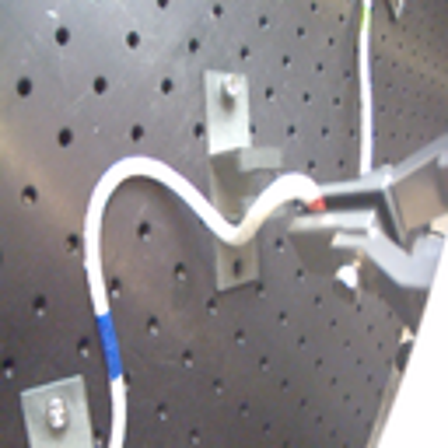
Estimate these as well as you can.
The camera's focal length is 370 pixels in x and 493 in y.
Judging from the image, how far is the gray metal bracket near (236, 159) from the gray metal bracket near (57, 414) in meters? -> 0.114 metres or so.
